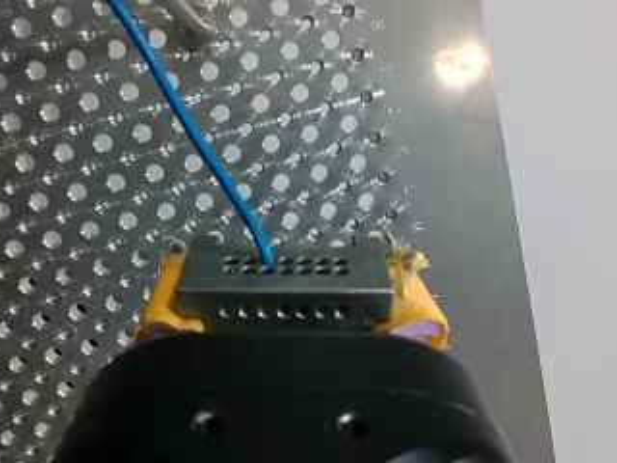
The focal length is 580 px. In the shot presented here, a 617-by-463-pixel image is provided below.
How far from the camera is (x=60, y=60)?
28.4 cm

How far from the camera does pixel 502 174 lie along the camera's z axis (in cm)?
32.9

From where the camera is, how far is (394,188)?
1.070ft

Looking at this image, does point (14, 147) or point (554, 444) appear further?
point (554, 444)

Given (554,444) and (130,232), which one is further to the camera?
(554,444)

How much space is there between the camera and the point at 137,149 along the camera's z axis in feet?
0.992

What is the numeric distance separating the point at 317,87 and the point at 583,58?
6.00 inches

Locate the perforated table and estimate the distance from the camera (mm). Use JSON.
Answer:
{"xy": [2, 242], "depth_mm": 294}

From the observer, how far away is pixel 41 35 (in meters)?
0.281

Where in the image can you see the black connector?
(282, 284)

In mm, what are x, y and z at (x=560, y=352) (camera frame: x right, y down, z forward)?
(158, 76, 369)

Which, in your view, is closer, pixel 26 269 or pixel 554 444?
pixel 26 269

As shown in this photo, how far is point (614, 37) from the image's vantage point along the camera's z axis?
33.5 centimetres

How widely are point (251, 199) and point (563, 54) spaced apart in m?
0.192

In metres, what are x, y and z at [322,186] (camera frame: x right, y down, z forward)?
(0.008, -0.025, 0.324)

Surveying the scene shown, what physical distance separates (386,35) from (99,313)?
0.211 metres

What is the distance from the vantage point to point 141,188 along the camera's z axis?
0.306 metres

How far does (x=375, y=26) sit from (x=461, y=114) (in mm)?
66

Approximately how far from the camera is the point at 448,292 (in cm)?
34.1

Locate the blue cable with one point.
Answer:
[191,126]
